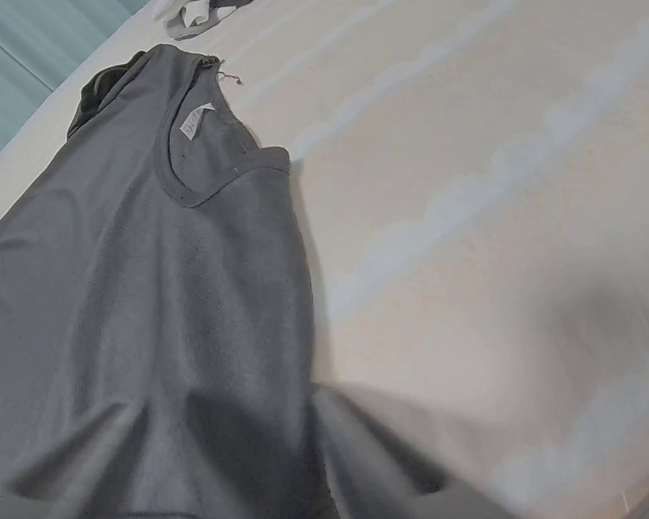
[INFO] farther target (pixel (351, 11), pixel (512, 189)): pixel (351, 11)
[INFO] extra camera distance pixel (19, 405) compared to pixel (75, 408): 0.026 meters
[INFO] pixel (441, 267) depth estimate: 0.106 meters
[INFO] estimated depth of pixel (81, 59): 1.079 meters
[INFO] pixel (75, 408) to pixel (444, 352) straight line: 0.162 meters
